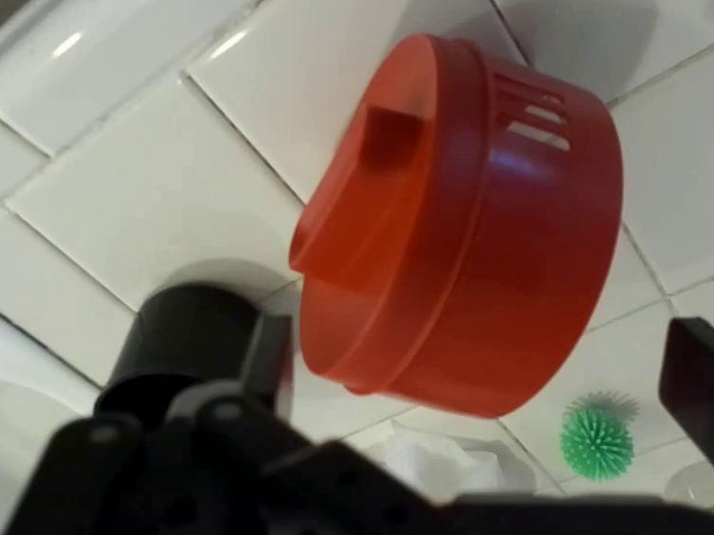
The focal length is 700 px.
### Depth estimate for the green spiky ball at pixel (597, 442), please. Use cm. Format: JSON
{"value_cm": 37.4}

### Depth estimate for the black cup at pixel (187, 334), please. Use cm. Format: JSON
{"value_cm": 31.6}

### Depth estimate for the red round container at pixel (501, 239), please. Use cm. Format: JSON
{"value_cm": 18.3}

### width of the green spiky ball at pixel (597, 442) (cm)? Format: JSON
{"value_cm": 3.7}

